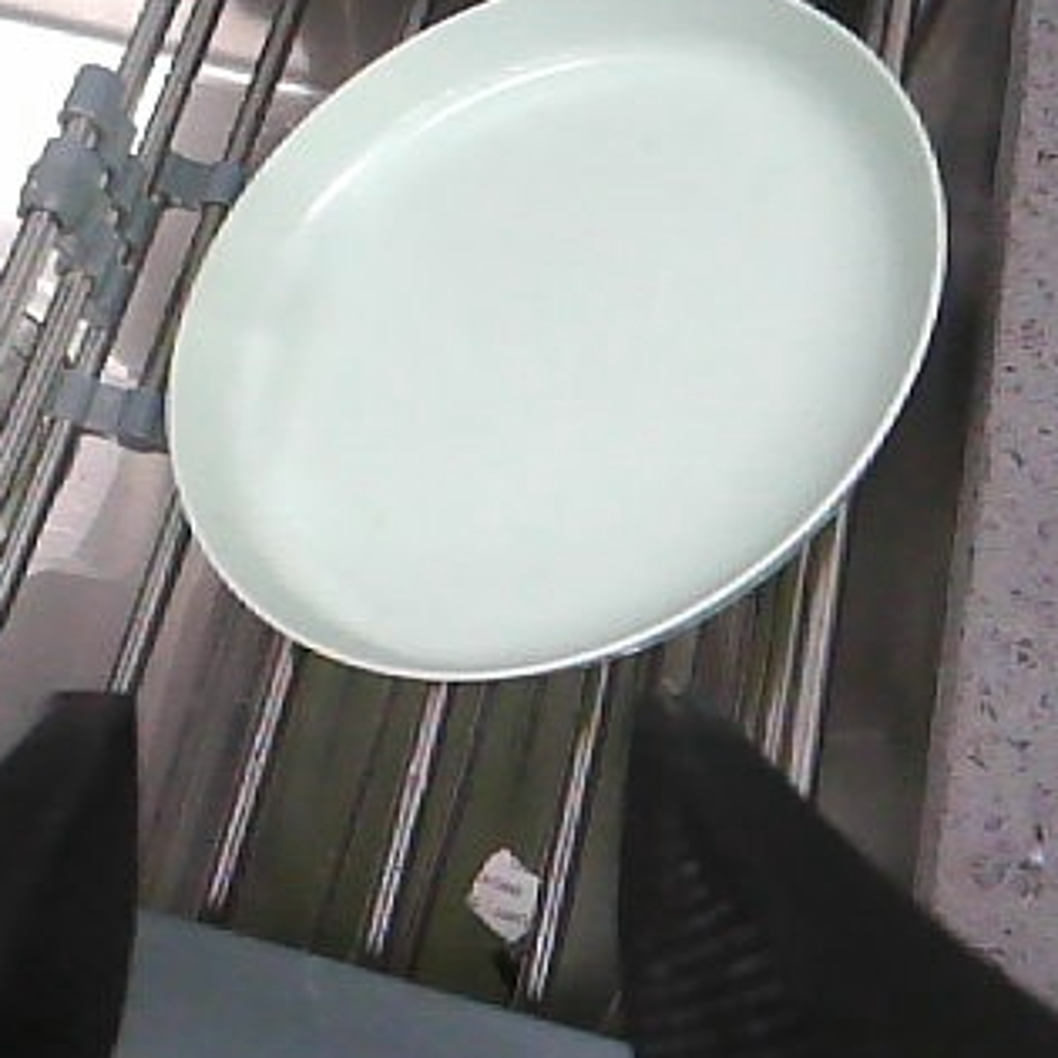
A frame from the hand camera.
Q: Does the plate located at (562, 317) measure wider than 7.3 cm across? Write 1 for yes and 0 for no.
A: 1
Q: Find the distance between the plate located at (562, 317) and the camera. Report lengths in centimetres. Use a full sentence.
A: Judging by eye, the plate located at (562, 317) is 37.6 cm from the camera.
